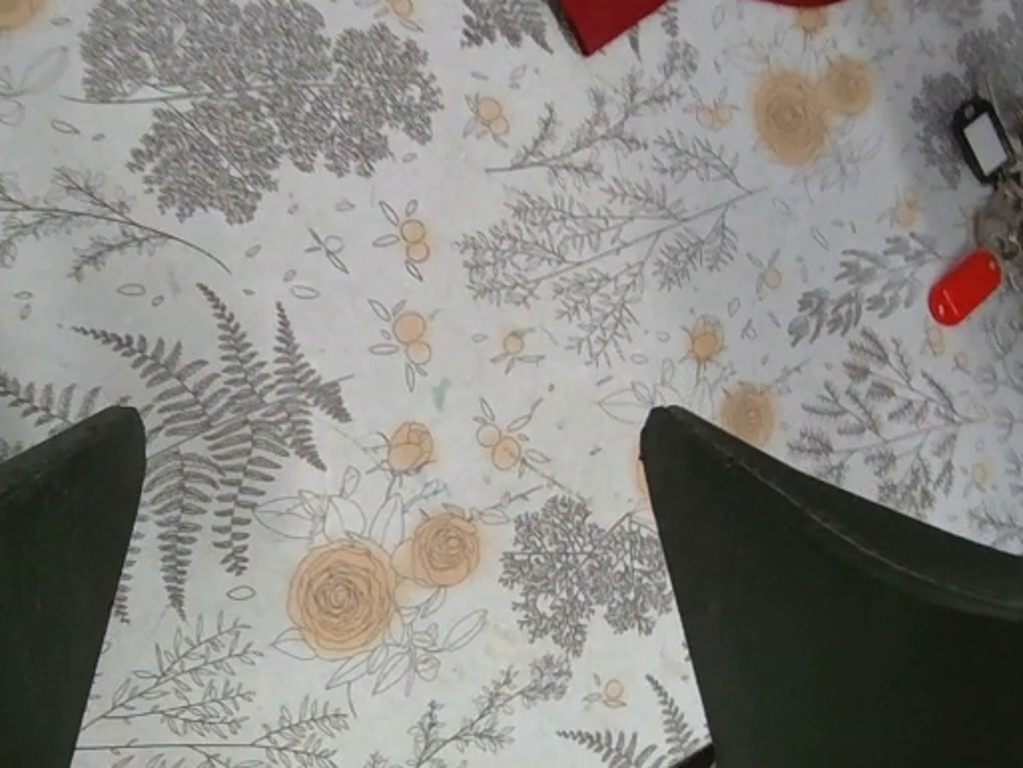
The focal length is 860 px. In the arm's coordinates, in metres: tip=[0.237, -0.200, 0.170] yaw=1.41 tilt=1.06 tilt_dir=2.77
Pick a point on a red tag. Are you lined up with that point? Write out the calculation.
Red tag: pixel (968, 286)
Going straight down, the gripper lands at: (247, 424)
Error right in the image ≈ 0.346 m
Error up in the image ≈ 0.067 m
Image right, in the arm's axes = (cos(yaw), sin(yaw)) = (cos(1.41), sin(1.41)) = (0.160, 0.987)
Image up, in the arm's axes = (-sin(yaw), cos(yaw)) = (-0.987, 0.160)
Move = error right × image right + error up × image up = 0.346 × (0.160, 0.987) + 0.067 × (-0.987, 0.160) = (-0.011, 0.352) m
Target = tip + move = (0.237, -0.200) + (-0.011, 0.352) = (0.226, 0.152) m
Length of the move = √((-0.011)² + 0.352²) = 0.352 m
Lined up (within 0.02 m)? 0.352 ≥ 0.02, so no
